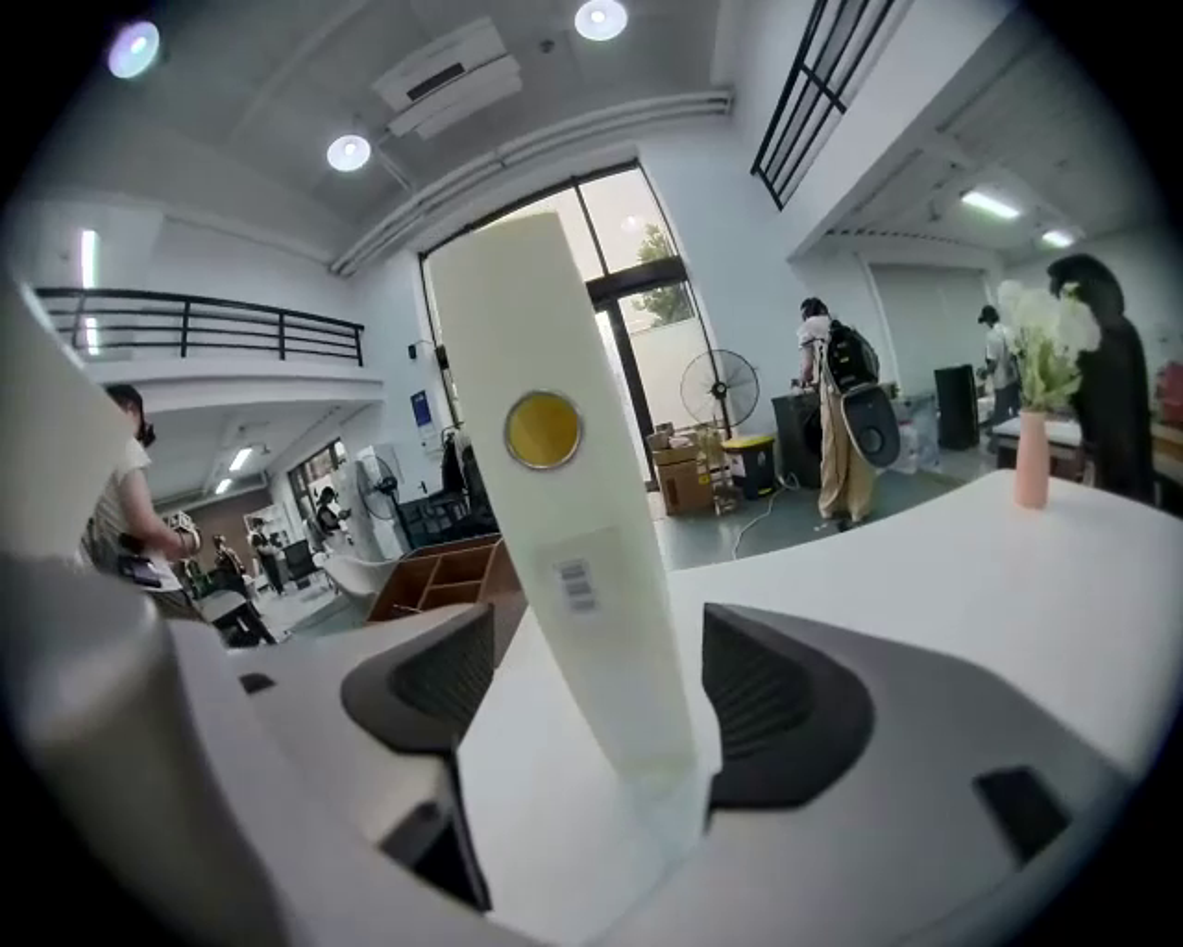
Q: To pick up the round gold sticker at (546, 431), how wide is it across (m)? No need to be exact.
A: 0.03 m.
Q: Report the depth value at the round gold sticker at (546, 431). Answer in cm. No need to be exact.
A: 10 cm.
